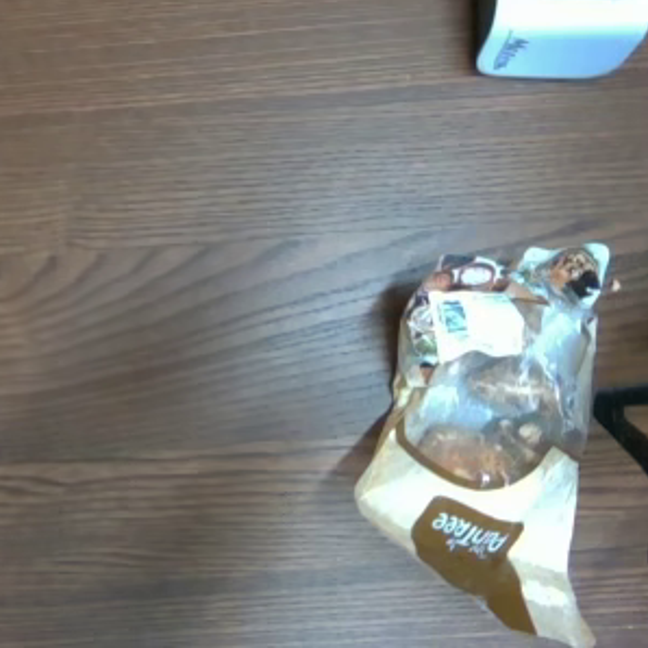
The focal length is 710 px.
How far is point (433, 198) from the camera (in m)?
0.434
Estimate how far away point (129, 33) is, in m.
0.449
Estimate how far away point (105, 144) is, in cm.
43.8
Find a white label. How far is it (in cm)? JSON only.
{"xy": [477, 320], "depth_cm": 33.9}
